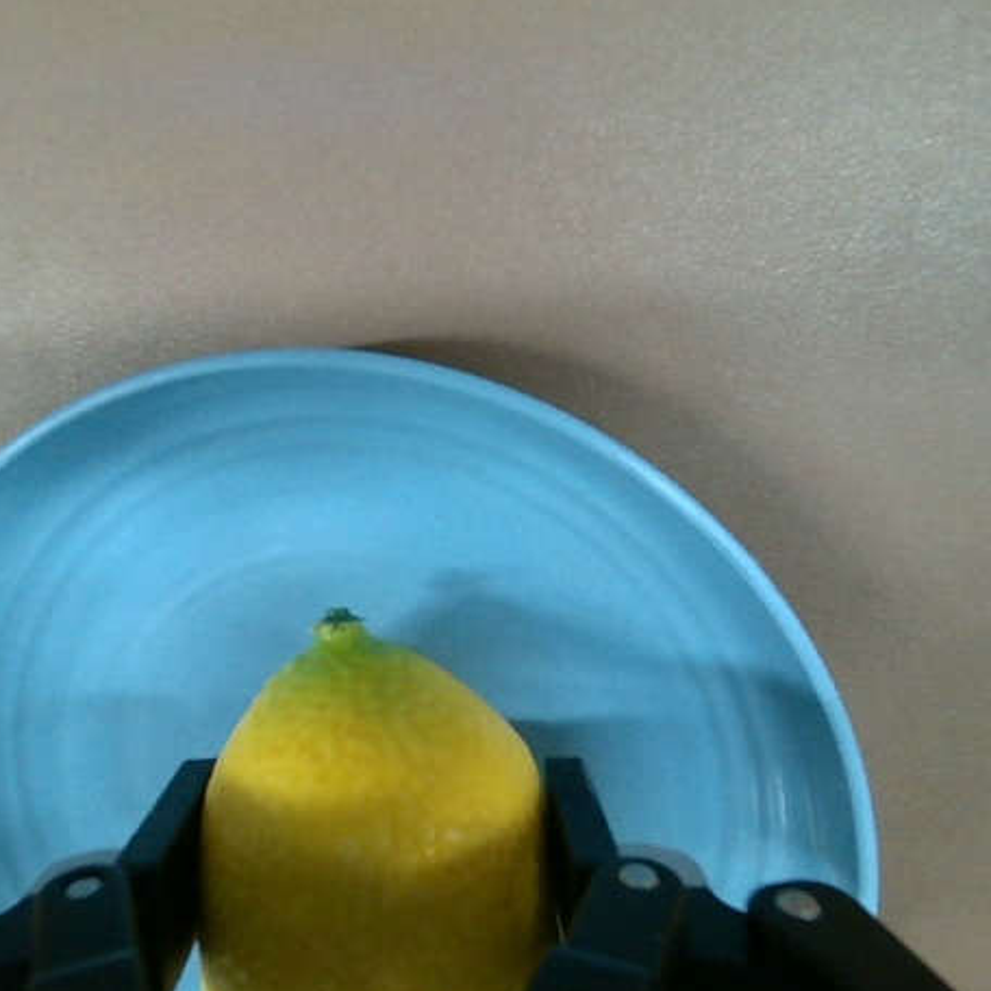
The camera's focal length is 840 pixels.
**how far left or right do the fingers have to go to be in line with the blue plate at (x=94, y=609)
(in cm) Use a full sentence.**
The off-center distance of the blue plate from the gripper centerline is 6 centimetres to the left.

**Is the lemon less than 4 centimetres from where the fingers end?**
No.

**For the tool to point directly at the blue plate, does it move up or down in the camera picture? Use a full sentence.**
Aiming the end effector at the blue plate requires, in the camera image, a move up.

